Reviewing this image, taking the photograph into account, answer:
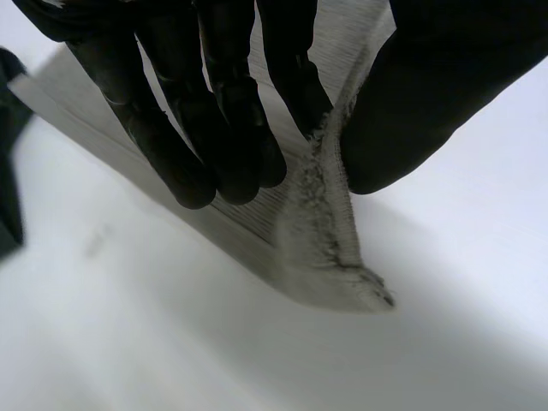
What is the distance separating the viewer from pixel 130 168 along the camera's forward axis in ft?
0.888

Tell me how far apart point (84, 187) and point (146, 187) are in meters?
0.057

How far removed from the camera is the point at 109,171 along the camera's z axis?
27.4 cm

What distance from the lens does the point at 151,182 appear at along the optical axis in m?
0.263

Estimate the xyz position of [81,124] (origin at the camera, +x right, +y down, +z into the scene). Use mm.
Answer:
(-169, -73, 292)

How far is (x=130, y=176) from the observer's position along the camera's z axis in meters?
0.269

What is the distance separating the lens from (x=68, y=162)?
284 millimetres

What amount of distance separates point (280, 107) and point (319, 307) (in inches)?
5.72

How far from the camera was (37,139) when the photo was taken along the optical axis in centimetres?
29.7

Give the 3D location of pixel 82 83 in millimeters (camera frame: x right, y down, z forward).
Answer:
(-175, -114, 304)

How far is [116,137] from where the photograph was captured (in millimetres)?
281

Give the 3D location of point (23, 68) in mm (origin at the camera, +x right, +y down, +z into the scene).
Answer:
(-243, -136, 323)

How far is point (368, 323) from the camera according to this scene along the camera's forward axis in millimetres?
209

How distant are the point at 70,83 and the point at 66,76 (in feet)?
0.033

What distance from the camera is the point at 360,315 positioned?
0.211 m
